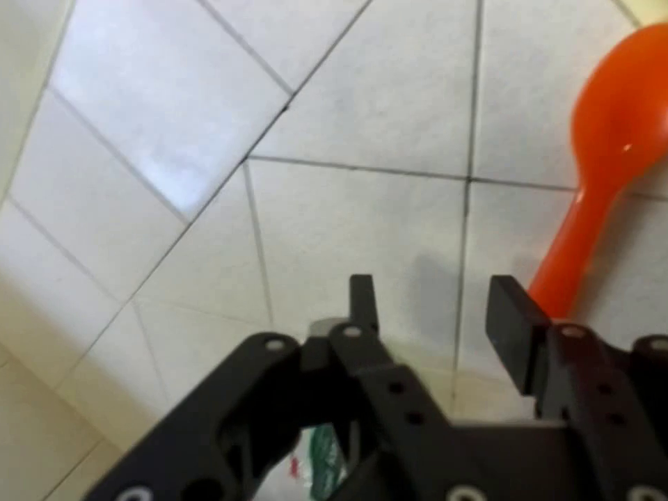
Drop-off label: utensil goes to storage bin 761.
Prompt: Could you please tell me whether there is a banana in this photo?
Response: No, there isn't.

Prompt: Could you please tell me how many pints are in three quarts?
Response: Six pints.

Prompt: How much distance separates the camera from point (538, 99) (cm)? Round it.
Response: 18 cm

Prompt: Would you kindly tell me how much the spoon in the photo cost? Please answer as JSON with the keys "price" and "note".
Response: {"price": null, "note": "The photo doesn't show what the spoon cost, so I can't tell."}

Prompt: If I'm looking through this camera, how far away is point (448, 284) (cm)? Round it.
Response: 24 cm

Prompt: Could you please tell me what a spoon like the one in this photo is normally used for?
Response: A spoon is normally used for scooping, stirring or eating food.

Prompt: does the orange spoon located at (621, 132) sit closer to the lens than point (83, 106) does
(Y/N)
Response: Y

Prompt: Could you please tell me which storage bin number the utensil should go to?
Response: Bin 761.

